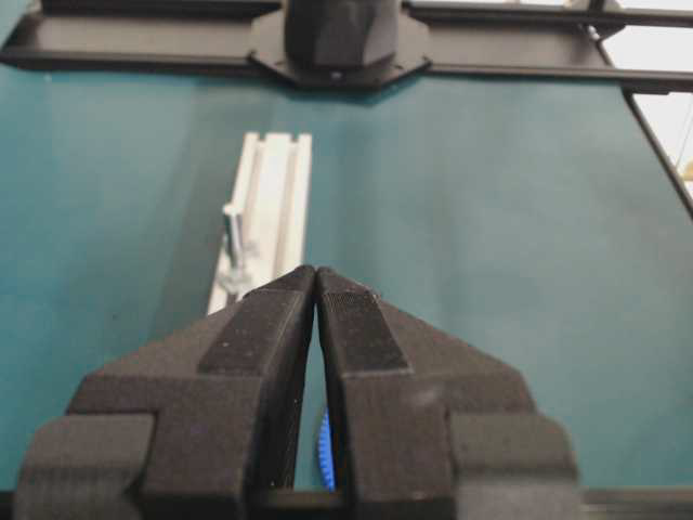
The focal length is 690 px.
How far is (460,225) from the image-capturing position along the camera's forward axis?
59.3cm

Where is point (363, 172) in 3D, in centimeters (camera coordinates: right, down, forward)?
(2.8, -7.7, 64.8)

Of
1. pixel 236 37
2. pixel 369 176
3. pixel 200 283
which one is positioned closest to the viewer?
pixel 200 283

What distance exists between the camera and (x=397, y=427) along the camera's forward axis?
0.089 meters

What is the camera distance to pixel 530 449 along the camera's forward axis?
0.260 ft

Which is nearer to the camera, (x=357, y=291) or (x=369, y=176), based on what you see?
(x=357, y=291)

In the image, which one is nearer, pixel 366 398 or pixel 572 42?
pixel 366 398

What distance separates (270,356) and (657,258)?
0.545 m

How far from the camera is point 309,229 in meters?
0.585

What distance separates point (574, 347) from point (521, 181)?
204mm

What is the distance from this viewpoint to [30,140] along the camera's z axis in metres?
0.670

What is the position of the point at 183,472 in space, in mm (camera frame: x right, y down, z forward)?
(-17, 25, 78)

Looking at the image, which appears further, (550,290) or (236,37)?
(236,37)

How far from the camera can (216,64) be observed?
0.743 m

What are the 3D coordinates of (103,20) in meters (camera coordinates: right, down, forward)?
(-0.274, -0.280, 0.819)

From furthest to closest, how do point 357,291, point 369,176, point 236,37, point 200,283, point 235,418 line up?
point 236,37 > point 369,176 > point 200,283 > point 357,291 > point 235,418

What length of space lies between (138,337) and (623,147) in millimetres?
506

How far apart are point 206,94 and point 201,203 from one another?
0.197 meters

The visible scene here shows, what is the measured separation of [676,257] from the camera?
0.571 m

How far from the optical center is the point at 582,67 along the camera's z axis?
2.507 ft

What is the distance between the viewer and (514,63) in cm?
77.0

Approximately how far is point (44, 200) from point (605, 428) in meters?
0.482

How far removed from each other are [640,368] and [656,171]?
26.7 cm
